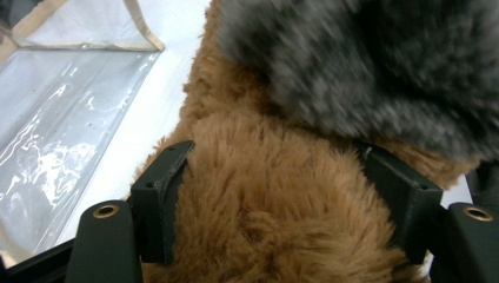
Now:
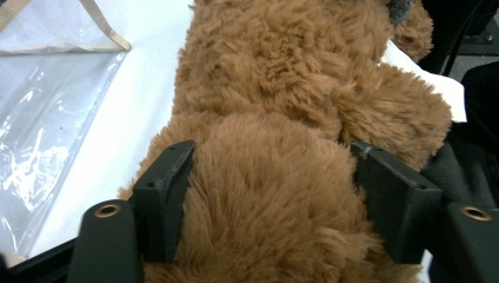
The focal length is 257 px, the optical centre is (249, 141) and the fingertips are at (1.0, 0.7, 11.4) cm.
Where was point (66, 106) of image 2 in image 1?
[96, 103]
